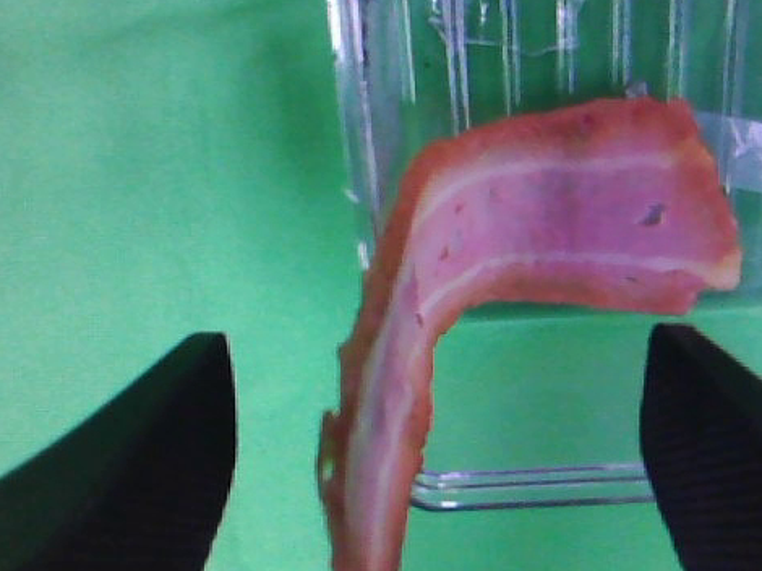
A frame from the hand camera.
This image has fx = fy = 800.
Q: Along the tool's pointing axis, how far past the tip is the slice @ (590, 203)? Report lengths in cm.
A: Roughly 5.0 centimetres.
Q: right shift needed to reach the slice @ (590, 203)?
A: Yes.
